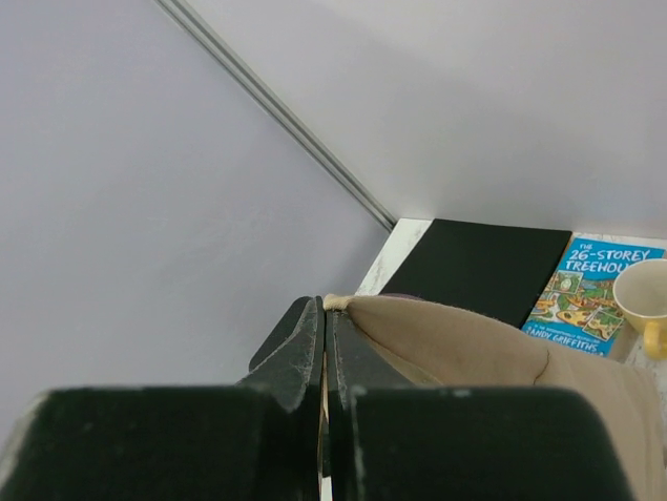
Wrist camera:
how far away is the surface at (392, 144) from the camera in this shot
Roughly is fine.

776 millimetres

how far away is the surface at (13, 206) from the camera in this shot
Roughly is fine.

663 millimetres

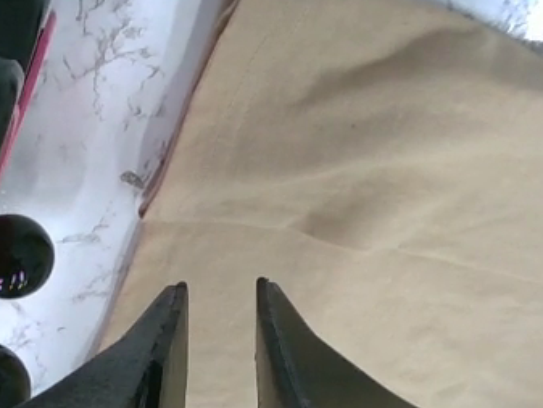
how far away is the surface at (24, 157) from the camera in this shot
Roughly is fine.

235 millimetres

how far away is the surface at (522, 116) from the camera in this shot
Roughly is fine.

261 millimetres

